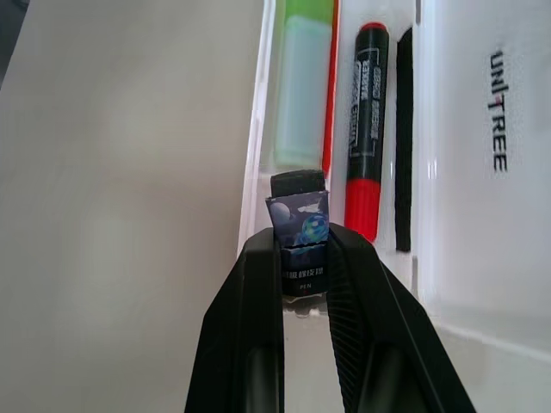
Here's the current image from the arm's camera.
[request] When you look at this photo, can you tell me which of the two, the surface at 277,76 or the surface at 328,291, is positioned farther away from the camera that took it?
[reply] surface at 277,76
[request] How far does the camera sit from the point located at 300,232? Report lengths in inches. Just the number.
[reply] 3.6
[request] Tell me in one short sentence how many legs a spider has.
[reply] A spider has eight legs.
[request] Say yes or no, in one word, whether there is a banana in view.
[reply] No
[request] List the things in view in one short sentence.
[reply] A black gripper holds a small dark block in a printed sleeve over a white tray containing a black and red marker, a black strip, a red strip and a translucent item with a green end.
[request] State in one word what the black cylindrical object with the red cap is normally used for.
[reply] Writing
